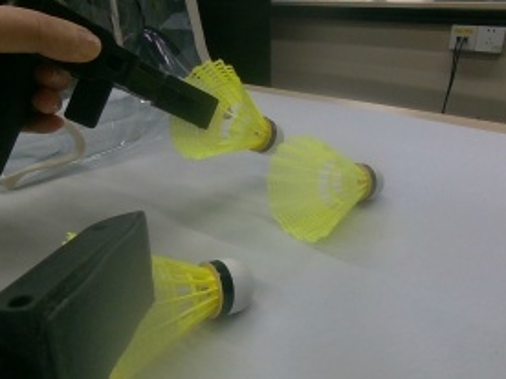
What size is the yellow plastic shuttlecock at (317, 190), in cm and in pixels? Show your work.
Actual span ≈ 5.9 cm
Opposite edges: (293, 236), (337, 153)
Span in pixels = √((337 − 293)² + (236 − 153)²) = 94 px
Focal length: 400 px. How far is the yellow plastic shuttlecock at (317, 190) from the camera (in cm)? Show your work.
Depth = focal length × actual span ÷ span in pixels = 400 × 5.9 ÷ 94 = 25.1 cm
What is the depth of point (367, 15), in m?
1.478
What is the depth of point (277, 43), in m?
1.749
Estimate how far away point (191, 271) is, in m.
0.175
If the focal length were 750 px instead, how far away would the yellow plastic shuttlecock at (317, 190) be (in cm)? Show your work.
Depth = focal length × actual span ÷ span in pixels = 750 × 5.9 ÷ 94 = 47.1 cm
